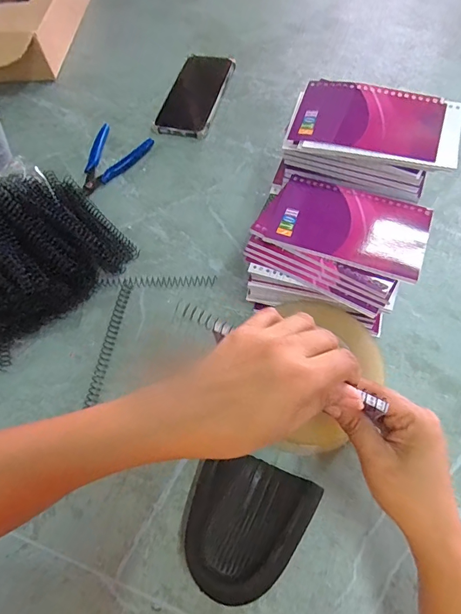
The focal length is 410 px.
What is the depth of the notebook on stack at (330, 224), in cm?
36.6
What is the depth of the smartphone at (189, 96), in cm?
62.3
